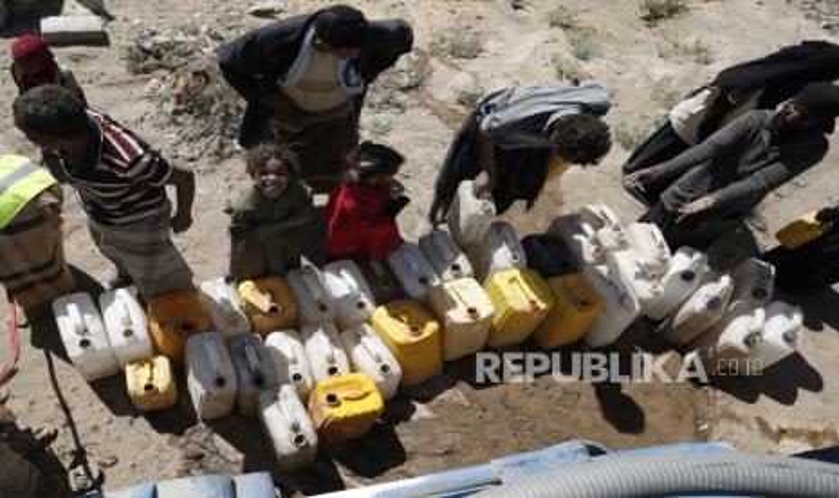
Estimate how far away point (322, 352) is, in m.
4.391
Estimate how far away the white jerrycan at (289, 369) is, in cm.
431.6
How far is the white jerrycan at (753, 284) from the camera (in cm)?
525.0
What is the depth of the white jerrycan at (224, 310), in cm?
441.8
